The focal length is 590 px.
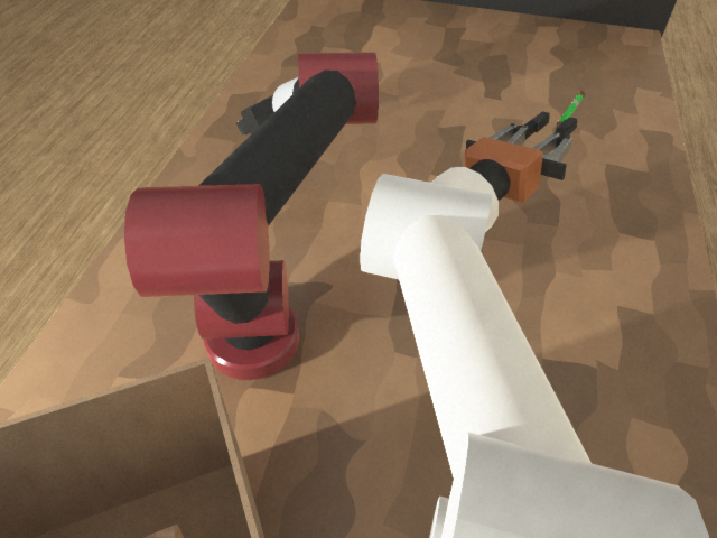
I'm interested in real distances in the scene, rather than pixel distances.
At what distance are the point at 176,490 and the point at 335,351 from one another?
0.871 feet

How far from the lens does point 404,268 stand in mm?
462

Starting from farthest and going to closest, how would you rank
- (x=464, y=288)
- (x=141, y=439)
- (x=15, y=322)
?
(x=15, y=322) → (x=141, y=439) → (x=464, y=288)

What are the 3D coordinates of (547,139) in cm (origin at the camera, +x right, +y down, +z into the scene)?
(21.0, -14.4, 64.5)

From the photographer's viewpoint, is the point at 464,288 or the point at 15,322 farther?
the point at 15,322

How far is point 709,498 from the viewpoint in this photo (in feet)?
2.254

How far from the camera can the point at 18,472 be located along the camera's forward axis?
56.2 centimetres

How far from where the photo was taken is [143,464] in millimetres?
636

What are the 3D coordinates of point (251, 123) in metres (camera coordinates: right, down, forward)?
(-0.170, -0.232, 0.941)

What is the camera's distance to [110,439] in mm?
581

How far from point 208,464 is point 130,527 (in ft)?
0.340

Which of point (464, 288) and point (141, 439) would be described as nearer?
point (464, 288)

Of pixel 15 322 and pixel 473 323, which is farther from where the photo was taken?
pixel 15 322

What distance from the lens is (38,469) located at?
0.570 meters

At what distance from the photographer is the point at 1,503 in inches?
23.13

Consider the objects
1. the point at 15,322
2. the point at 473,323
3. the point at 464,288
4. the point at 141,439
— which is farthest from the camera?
the point at 15,322

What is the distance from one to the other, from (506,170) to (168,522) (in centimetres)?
53.4

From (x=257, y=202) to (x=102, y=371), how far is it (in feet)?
1.455

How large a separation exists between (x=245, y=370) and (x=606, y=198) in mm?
704

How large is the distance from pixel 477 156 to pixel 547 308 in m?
0.361

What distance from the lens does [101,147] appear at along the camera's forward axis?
228.4 cm

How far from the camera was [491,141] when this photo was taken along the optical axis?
2.045 ft

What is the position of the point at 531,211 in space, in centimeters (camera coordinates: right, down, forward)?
(30.5, -10.2, 102.1)
